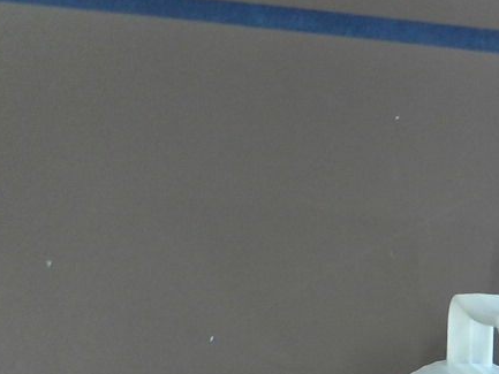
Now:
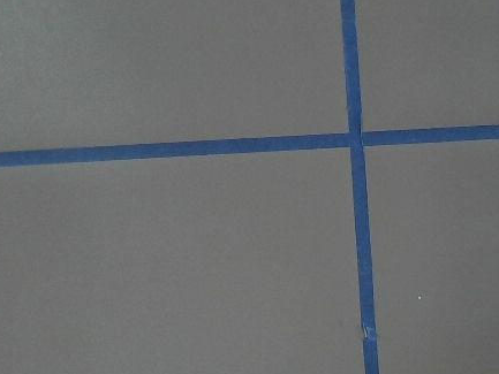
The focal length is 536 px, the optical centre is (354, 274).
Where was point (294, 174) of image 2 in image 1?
out of view
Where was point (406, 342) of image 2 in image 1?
out of view
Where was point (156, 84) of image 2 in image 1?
out of view
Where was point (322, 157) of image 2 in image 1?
out of view
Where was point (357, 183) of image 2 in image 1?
out of view
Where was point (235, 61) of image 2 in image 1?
out of view
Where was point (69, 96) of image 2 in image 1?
out of view
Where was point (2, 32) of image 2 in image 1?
out of view
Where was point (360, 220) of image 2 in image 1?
out of view
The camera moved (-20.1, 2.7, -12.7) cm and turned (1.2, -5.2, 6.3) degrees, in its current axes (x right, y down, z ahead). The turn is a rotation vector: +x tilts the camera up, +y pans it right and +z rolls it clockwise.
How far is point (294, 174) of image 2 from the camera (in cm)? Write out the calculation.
Same point in image 1: out of view, so can't triangulate
Depth: about 37.2 cm
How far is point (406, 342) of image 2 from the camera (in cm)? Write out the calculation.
Same point in image 1: out of view, so can't triangulate
Depth: about 37.6 cm
